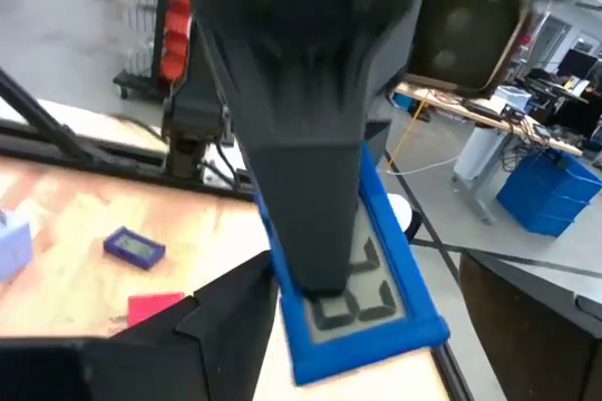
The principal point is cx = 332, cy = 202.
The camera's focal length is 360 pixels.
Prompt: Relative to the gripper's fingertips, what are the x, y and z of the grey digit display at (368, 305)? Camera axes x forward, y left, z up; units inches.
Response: (-0.9, 0.1, -0.2)

